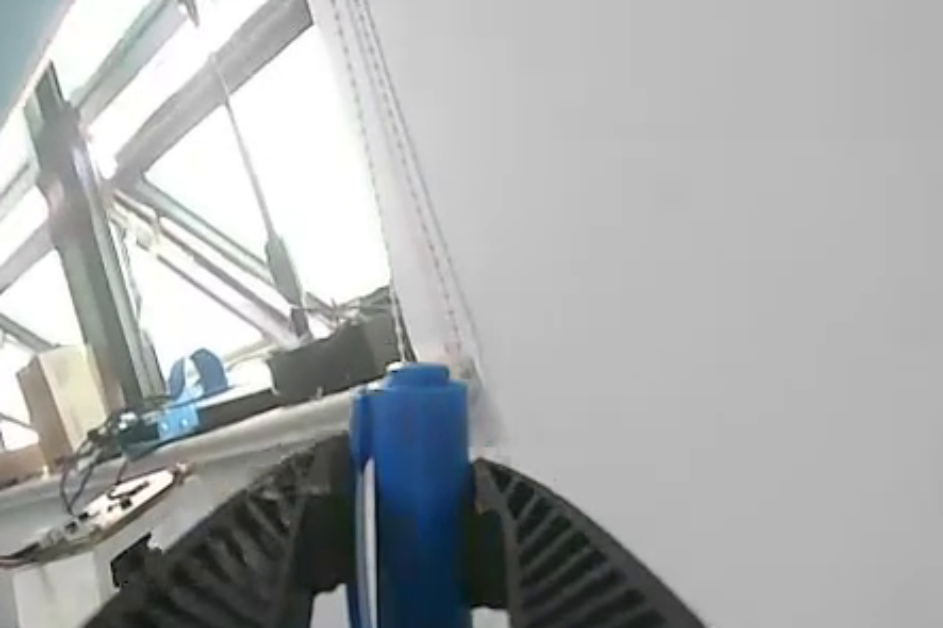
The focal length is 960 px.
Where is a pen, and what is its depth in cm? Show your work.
Position in the image: (411, 575)
Edges: (356, 574), (467, 574)
Apparent size = 467 - 356 = 111 px
Physical size ~ 1.4 cm
Distance from the camera = focal length * physical size / apparent size = 960 * 1.4 / 111 = 12.1 cm
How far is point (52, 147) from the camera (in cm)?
138.2
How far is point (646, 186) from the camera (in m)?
0.529
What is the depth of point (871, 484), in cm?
47.1
